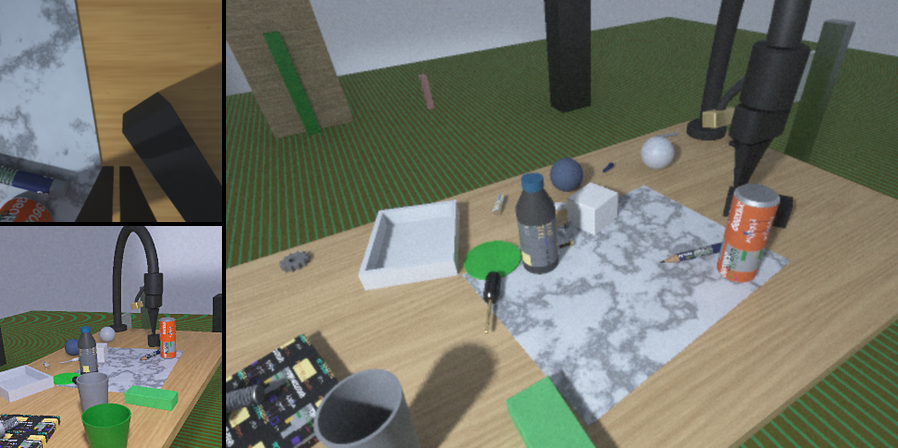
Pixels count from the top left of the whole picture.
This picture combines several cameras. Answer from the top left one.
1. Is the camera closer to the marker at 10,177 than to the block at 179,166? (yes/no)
no
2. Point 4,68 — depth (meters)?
0.15 m
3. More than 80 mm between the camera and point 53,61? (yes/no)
yes
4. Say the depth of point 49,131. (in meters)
0.16 m
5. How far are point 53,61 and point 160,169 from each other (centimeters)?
11 cm
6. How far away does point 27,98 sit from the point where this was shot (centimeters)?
15 cm
